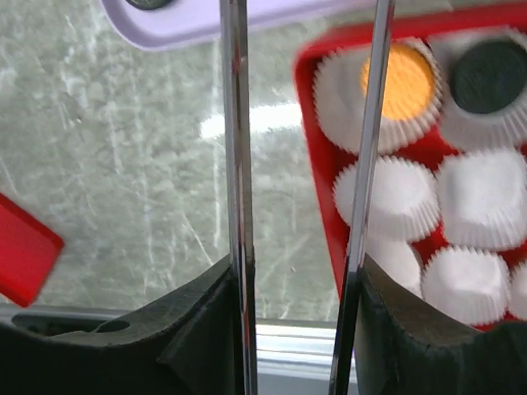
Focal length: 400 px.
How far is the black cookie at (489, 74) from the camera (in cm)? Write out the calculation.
Actual span ≈ 4.2 cm
Edges: (466, 52), (514, 99)
Span in the image = √((514 − 466)² + (99 − 52)²) = 67 px
Distance from the camera = focal length × actual span / span in the image = 400 × 4.2 / 67 = 25.1 cm
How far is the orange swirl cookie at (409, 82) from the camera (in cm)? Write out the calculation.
Actual span ≈ 4.5 cm
Edges: (405, 119), (414, 49)
Span in the image = √((414 − 405)² + (119 − 49)²) = 71 px
Distance from the camera = focal length × actual span / span in the image = 400 × 4.5 / 71 = 25.4 cm
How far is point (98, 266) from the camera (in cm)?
49.2
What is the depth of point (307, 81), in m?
0.241
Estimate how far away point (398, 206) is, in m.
0.317
